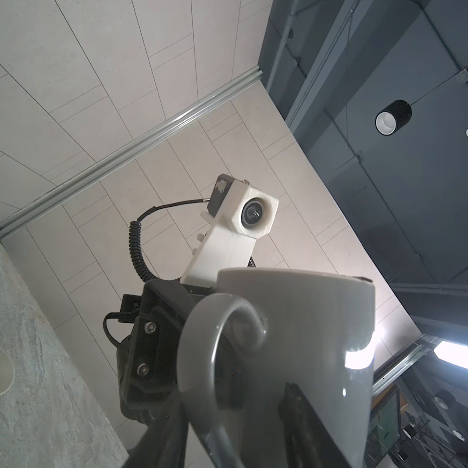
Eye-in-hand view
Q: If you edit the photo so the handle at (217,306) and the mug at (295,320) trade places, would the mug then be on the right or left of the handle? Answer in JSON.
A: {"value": "left"}
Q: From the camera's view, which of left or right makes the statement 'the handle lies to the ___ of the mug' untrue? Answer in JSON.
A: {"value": "right"}
